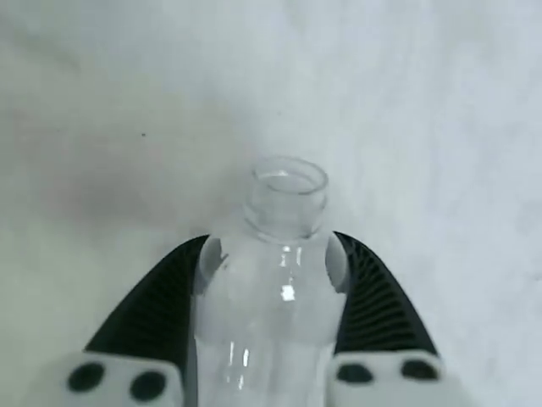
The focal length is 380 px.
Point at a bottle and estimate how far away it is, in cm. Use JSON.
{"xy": [272, 283], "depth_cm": 14.3}
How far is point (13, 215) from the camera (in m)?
0.146
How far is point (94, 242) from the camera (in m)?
0.150
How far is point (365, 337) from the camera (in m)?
0.090
